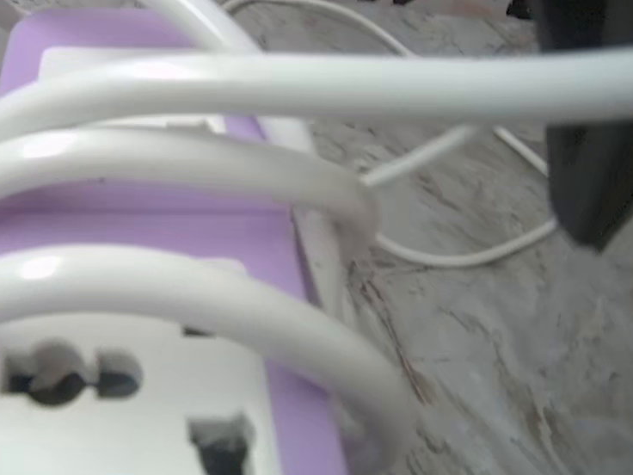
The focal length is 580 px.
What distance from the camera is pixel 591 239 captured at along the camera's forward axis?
0.134 m

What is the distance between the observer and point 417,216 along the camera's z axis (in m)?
0.463

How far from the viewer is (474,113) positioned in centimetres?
7.5

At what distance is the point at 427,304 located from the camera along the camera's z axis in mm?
408

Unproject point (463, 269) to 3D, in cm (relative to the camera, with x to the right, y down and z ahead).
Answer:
(8.9, 1.9, 44.0)

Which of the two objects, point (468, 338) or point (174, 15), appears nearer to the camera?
point (174, 15)

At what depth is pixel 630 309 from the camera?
46.8 cm

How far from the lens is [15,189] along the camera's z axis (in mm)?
64

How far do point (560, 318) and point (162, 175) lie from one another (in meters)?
0.410

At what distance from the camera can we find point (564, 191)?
0.138 m

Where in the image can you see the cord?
(291, 88)

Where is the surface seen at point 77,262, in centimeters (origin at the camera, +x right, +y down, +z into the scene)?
(-2.5, 0.3, 5.8)

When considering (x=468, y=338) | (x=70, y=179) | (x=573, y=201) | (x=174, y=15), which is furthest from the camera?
(x=468, y=338)

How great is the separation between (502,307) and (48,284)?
0.398 m

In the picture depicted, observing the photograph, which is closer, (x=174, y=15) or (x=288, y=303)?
(x=288, y=303)

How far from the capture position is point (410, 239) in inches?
17.47

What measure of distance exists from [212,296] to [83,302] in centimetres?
1.4

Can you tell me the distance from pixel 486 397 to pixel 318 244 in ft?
1.036
